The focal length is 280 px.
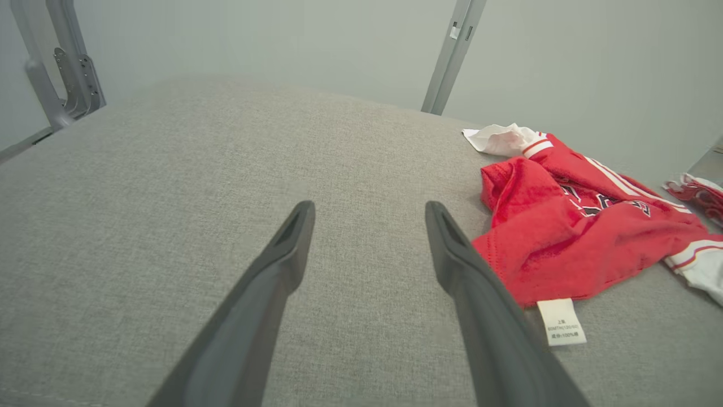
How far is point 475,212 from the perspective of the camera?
0.917ft

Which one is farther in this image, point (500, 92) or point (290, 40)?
point (500, 92)

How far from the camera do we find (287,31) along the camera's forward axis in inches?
27.91

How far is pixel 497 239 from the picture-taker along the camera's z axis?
8.25 inches

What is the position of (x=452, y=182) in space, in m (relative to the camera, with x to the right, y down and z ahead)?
(0.104, -0.014, 0.312)

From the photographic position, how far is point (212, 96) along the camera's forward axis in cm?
37.9

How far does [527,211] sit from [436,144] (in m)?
0.181

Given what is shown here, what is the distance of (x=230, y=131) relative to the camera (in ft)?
1.020

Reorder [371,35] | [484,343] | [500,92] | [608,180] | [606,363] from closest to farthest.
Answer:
[484,343] → [606,363] → [608,180] → [371,35] → [500,92]

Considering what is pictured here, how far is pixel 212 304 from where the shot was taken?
0.175 m

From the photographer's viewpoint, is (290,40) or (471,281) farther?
(290,40)

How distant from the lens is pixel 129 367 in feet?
0.484

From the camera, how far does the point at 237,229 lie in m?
0.215

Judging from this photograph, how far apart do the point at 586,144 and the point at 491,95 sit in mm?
393

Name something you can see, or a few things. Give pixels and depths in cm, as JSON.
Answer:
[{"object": "jersey", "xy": [570, 232], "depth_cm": 21.0}]

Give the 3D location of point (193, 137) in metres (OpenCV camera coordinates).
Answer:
(-0.179, -0.061, 0.291)

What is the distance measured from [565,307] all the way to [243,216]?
0.259m

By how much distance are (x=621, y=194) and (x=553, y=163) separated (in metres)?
0.104
